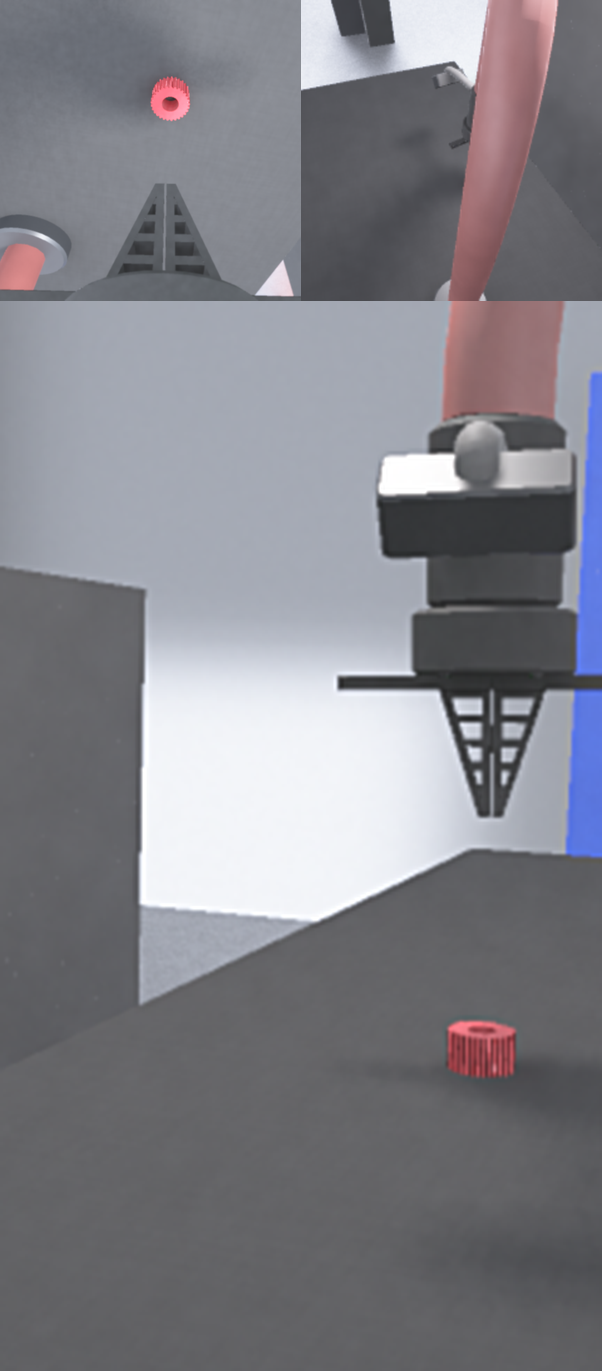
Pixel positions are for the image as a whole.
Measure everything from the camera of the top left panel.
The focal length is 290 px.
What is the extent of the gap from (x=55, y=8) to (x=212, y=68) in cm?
10.8

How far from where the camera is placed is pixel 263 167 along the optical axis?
0.252m

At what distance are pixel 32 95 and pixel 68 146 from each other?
0.169 feet

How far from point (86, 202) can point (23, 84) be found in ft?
0.431

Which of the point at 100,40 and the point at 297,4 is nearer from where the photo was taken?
the point at 297,4

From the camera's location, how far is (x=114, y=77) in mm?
211

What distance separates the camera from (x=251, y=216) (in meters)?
0.293

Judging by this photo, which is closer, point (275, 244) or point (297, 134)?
point (297, 134)

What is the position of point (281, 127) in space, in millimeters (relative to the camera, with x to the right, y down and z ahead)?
(102, -18, 225)

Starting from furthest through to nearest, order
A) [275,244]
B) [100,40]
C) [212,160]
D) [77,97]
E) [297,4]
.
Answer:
[275,244] > [212,160] > [77,97] > [100,40] > [297,4]

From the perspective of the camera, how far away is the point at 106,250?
0.350 metres

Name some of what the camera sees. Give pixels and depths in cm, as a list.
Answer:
- gear [170, 106]: 21.3 cm

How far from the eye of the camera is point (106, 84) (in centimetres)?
21.5

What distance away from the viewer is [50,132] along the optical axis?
24.7 cm

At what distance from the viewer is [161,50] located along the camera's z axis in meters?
0.196

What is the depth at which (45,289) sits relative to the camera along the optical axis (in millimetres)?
425

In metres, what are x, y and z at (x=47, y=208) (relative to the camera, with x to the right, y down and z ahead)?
(-0.107, 0.061, 0.310)

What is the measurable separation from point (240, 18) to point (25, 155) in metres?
0.206
